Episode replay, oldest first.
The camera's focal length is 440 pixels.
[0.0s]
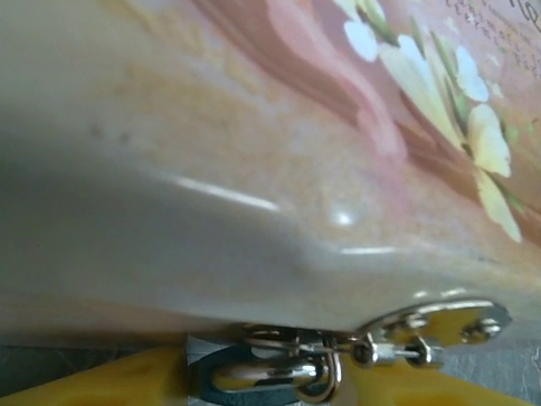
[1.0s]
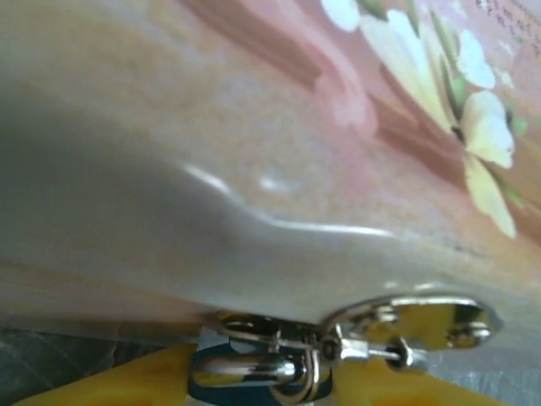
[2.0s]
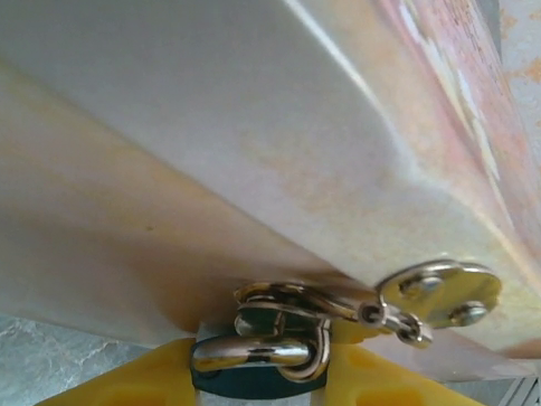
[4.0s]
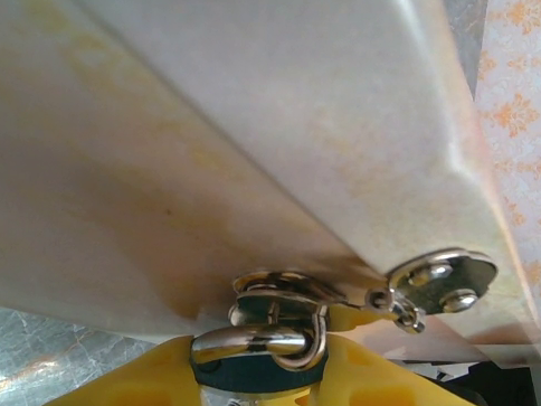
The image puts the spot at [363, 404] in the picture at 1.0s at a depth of 0.067m.
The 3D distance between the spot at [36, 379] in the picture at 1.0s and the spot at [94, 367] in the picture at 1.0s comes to 0.012m.
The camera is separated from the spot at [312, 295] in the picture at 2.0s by 0.072m.
